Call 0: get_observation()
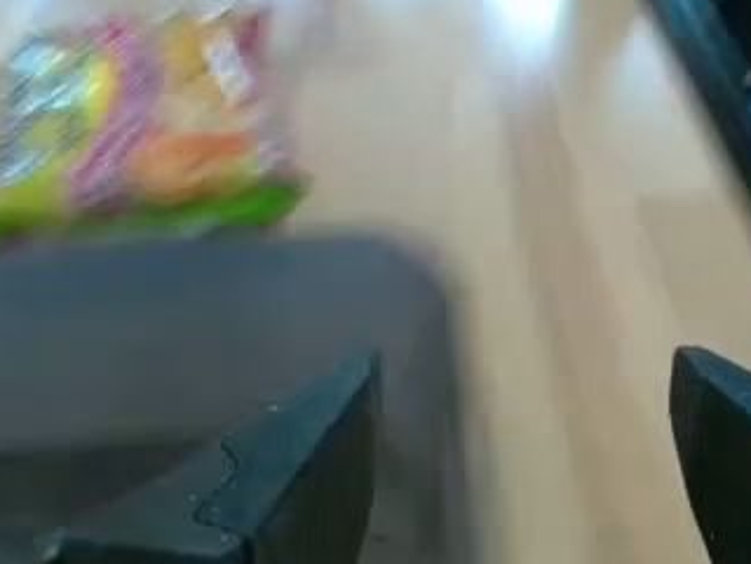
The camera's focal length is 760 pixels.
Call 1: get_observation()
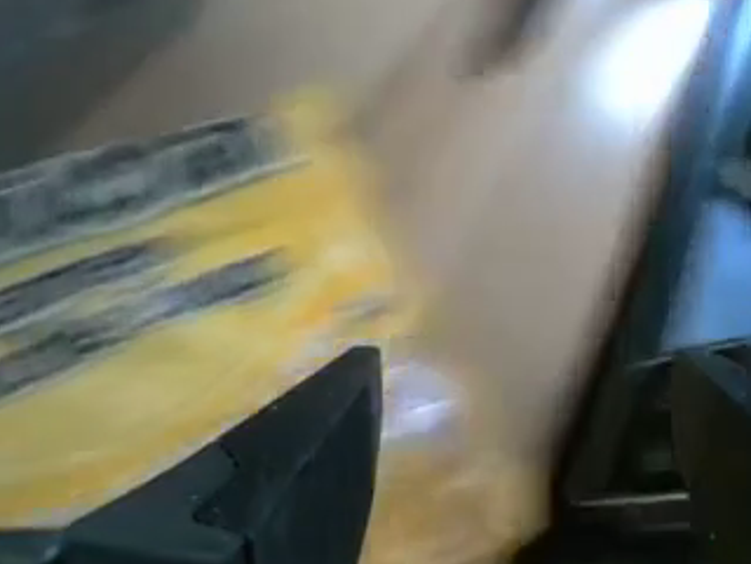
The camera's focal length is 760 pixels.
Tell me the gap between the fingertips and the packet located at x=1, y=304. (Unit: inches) 3.9
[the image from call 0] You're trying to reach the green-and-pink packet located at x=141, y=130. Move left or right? left
